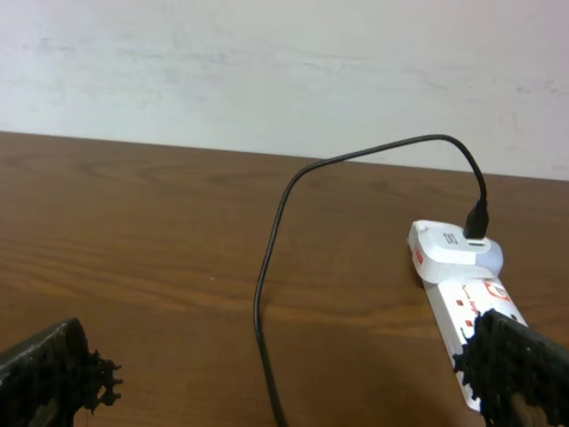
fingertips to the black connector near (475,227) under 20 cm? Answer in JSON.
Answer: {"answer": false}
